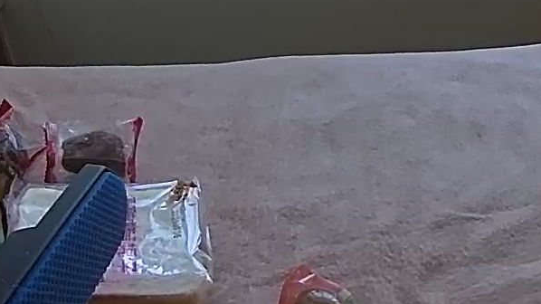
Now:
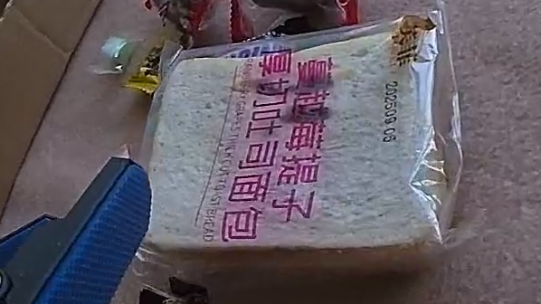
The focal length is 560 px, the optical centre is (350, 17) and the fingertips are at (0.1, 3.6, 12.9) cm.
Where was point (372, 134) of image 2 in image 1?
[166, 234]
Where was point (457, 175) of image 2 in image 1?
[211, 266]
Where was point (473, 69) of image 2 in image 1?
[212, 220]
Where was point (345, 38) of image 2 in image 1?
[139, 189]
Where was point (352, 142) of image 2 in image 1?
[153, 238]
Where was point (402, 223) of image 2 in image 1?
[187, 281]
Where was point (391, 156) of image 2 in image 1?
[179, 245]
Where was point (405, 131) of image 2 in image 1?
[185, 234]
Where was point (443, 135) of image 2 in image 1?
[204, 245]
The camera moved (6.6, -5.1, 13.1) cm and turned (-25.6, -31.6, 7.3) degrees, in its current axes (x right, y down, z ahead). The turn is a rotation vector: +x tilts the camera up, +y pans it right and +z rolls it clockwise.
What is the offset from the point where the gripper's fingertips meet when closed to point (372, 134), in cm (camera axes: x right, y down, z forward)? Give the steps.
In image 1: (166, 234)
Lens distortion: too large to triangulate
Depth ~ 16.5 cm
Right of the camera = (x - centre x) * depth / focal length = (372 - 350) * 16.5 / 560 = 0.6 cm
Down from the camera = (y - centre y) * depth / focal length = (134 - 17) * 16.5 / 560 = 3.4 cm
Offset = (right, down, depth) - fingertips = (0.6, 3.4, 16.5) - (0.1, 3.6, 12.9) = (0.5, -0.2, 3.6) cm
Between the fingers? no
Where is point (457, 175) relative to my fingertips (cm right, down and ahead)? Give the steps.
In image 1: (211, 266)
Lens distortion: too large to triangulate
Depth ~ 16.8 cm
Right of the camera ~ 3.3 cm
Down from the camera ~ 4.9 cm
Offset = (right, down, depth) - fingertips = (3.3, 4.9, 16.8) - (0.1, 3.6, 12.9) = (3.2, 1.3, 3.9) cm
Between the fingers? no
